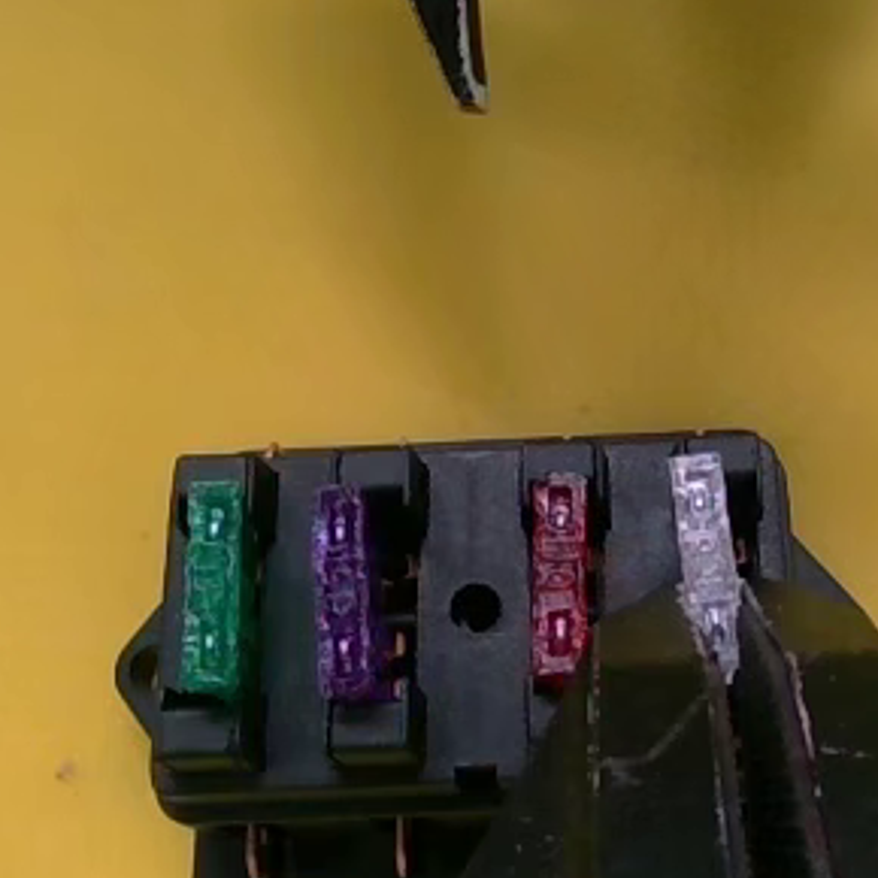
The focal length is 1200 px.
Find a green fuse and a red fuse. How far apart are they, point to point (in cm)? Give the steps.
Green fuse: pixel (210, 597), depth ≈ 12.1 cm
Red fuse: pixel (555, 543), depth ≈ 12.4 cm
Gap in the image plane ≈ 3.5 cm
Depth gap = 12.4 - 12.1 = 0.3 cm
Total distance = √(gap in the image plane² + depth gap²) = √(3.5² + 0.3²) = 3.5 cm
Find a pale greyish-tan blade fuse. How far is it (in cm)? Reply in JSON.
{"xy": [703, 522], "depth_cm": 10.8}
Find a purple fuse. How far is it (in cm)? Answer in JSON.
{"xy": [343, 597], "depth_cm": 12.2}
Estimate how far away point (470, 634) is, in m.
0.12
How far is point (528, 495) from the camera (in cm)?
12.7
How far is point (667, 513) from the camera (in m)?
0.12
